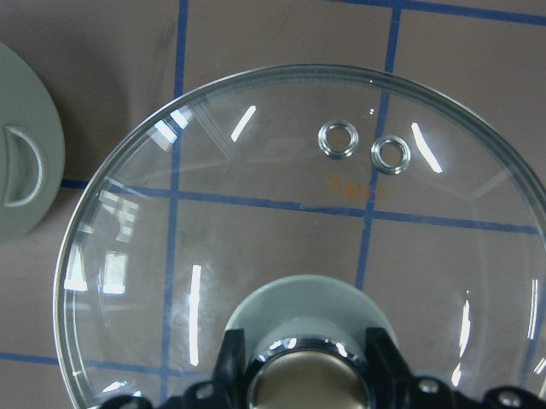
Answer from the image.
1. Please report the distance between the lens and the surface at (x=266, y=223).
about 41.7 cm
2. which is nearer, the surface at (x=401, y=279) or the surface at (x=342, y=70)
the surface at (x=342, y=70)
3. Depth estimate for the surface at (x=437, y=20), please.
about 43.8 cm
